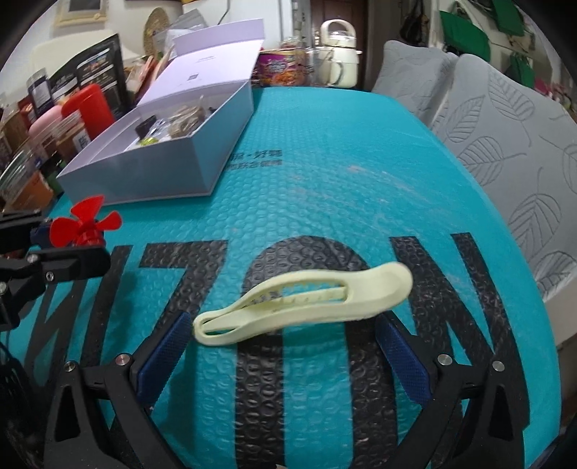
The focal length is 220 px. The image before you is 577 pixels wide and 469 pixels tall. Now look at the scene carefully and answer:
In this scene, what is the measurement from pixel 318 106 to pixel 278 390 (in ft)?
1.207

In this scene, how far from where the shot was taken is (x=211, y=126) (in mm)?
170

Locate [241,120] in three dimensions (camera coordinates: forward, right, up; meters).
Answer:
(0.250, -0.054, 0.161)

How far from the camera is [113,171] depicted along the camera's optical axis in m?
0.159

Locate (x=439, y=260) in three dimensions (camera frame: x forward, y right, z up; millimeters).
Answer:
(132, 113, -10)

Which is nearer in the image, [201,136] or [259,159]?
[201,136]

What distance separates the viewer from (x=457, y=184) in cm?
17.8

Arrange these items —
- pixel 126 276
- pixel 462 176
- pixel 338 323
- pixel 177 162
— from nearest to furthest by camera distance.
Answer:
pixel 338 323, pixel 126 276, pixel 177 162, pixel 462 176

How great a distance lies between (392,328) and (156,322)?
0.434 ft

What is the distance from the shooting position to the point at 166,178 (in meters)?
0.168

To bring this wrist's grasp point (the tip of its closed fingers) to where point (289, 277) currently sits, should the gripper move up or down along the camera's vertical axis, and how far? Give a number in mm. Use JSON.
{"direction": "up", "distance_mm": 23}

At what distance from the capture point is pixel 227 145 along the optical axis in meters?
0.214

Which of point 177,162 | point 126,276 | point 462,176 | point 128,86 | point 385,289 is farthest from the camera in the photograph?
point 128,86

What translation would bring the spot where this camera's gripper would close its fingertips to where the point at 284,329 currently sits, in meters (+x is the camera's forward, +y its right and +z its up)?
(-0.015, -0.001, -0.008)

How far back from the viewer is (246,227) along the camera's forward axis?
15.9 centimetres

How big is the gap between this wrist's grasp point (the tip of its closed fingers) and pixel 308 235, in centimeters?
5.2

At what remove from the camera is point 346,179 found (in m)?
0.188

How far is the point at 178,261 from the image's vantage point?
143mm

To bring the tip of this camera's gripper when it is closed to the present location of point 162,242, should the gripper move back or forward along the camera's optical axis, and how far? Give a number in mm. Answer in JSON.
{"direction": "forward", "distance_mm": 25}

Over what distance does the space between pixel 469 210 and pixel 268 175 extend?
7.83 inches

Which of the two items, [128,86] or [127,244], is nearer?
[127,244]

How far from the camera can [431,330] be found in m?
0.104

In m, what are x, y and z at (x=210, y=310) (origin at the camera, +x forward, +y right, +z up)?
(0.119, -0.042, -0.037)

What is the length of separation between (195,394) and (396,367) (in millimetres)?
100

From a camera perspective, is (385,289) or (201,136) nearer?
(385,289)

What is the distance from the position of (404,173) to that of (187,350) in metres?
0.236

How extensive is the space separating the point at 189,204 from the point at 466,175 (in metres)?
0.298
